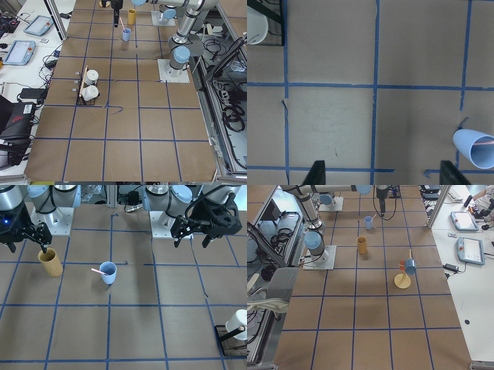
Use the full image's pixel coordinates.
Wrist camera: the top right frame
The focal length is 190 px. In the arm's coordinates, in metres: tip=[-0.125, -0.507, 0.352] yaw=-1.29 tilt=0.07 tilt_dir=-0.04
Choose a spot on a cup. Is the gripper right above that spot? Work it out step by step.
Cup: pixel (475, 148)
Spot straight below the gripper: (369, 112)
Offset right in the picture ≈ 0.280 m
Offset up in the picture ≈ -0.101 m
Picture right, in the arm's axes = (cos(yaw), sin(yaw)) = (cos(-1.29), sin(-1.29)) = (0.277, -0.961)
Picture up, in the arm's axes = (-sin(yaw), cos(yaw)) = (0.961, 0.277)
Move = offset right * picture right + offset up * picture up = 0.280 * (0.277, -0.961) + (-0.101) * (0.961, 0.277) = (-0.020, -0.297) m
Goal = tip + move = (-0.125, -0.507) + (-0.020, -0.297) = (-0.145, -0.804) m
Distance to move = sqrt((-0.020)^2 + (-0.297)^2) = 0.298 m
Lined up (within 0.02 m)? 0.298 >= 0.02, so no
